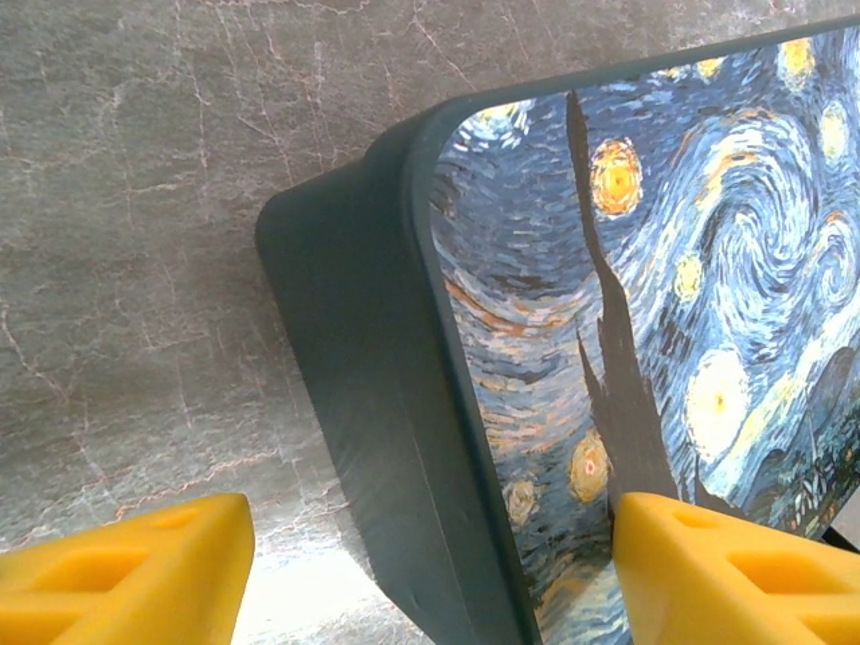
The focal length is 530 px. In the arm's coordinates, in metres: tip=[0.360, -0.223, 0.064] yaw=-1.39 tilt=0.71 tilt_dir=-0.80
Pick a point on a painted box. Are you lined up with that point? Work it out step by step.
Painted box: pixel (390, 403)
Going straight down, the gripper lands at: (430, 519)
Gap right in the image ≈ -0.006 m
Gap up in the image ≈ 0.021 m
Image right, in the arm's axes = (cos(yaw), sin(yaw)) = (cos(-1.39), sin(-1.39)) = (0.180, -0.984)
Image up, in the arm's axes = (-sin(yaw), cos(yaw)) = (0.984, 0.180)
Move = gap right * image right + gap up * image up = -0.006 * (0.180, -0.984) + 0.021 * (0.984, 0.180) = (0.020, 0.010) m
Goal = tip + move = (0.360, -0.223) + (0.020, 0.010) = (0.380, -0.213) m
Distance to move = sqrt(0.020^2 + 0.010^2) = 0.022 m
Lined up (within 0.02 m)? 0.022 >= 0.02, so no
